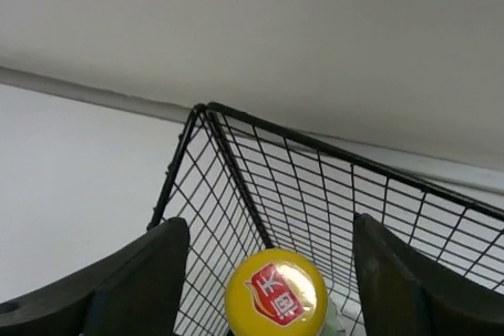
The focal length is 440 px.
Prompt: Current distance from fingertips to the jar? (Unit: millimetres)
Response: 32mm

Prompt: Current distance from fingertips to the yellow cap? (Unit: millimetres)
Response: 25mm

